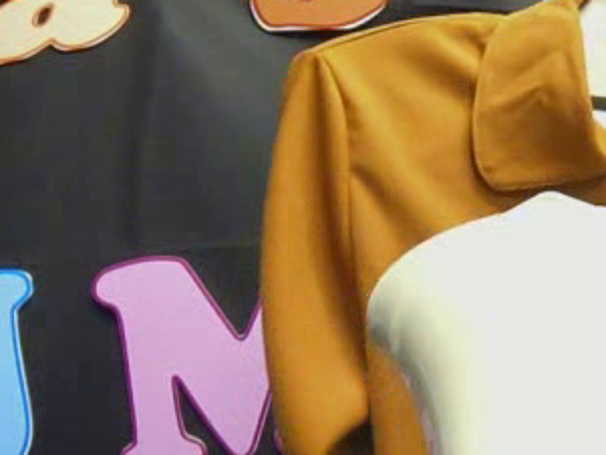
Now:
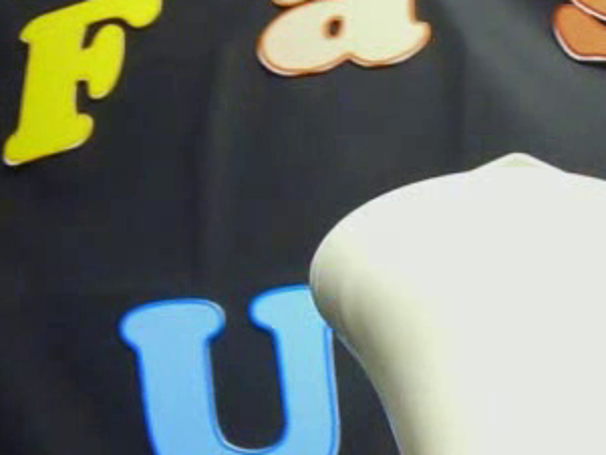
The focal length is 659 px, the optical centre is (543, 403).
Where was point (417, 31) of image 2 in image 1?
[118, 13]
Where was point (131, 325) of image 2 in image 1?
out of view
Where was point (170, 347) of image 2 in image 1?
out of view
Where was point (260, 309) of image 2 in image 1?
out of view
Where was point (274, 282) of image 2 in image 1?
out of view
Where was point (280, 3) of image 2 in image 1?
out of view
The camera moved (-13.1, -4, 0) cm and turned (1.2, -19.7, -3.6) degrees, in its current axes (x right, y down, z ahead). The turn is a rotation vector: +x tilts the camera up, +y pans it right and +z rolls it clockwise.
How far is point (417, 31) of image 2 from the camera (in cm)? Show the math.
Same point in image 1: (118, 13)
Lens distortion: too large to triangulate
Depth ≈ 73.8 cm
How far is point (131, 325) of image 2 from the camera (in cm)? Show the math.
Same point in image 1: out of view, so can't triangulate
Depth ≈ 75.9 cm
